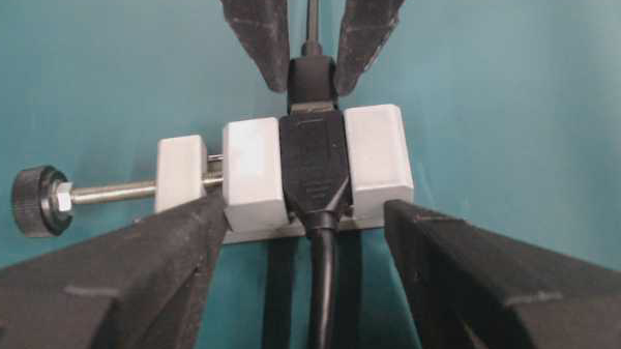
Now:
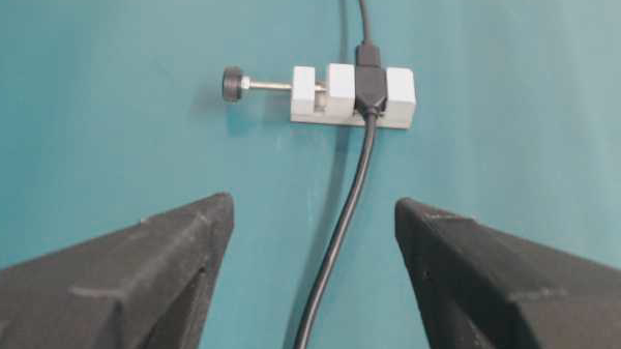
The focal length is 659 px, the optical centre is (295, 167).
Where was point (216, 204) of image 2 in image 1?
moved
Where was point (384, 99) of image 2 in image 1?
[346, 188]
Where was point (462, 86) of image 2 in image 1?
[514, 96]
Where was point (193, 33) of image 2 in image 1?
[4, 76]
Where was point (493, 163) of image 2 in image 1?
hidden
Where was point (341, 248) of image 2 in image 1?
out of view
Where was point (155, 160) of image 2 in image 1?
out of view
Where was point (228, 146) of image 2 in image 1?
hidden
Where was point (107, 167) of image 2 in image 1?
out of view
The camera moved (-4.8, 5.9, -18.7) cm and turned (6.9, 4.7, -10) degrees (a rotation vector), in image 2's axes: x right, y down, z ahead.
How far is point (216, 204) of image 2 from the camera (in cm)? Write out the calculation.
Match in image 1: it moved, so can't triangulate
Estimated depth: about 13.7 cm
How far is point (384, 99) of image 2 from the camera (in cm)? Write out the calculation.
Match in image 1: (346, 188)
Lens distortion: small
Without the rotation = (346, 188) rotated by (-6.9, -4.7, 10) degrees = (281, 272)
Disparity in y = 272 - 99 = 173 px
Pixels from centre = 272 - 167 = 105 px
Depth = (focal length * move down - pixels from centre * move ahead) / disparity = (659 * 5.9 - 105 * (-18.7)) / 173 = (3888.1 - (-1963.5)) / 173 = 5851.6 / 173 = 33.8 cm
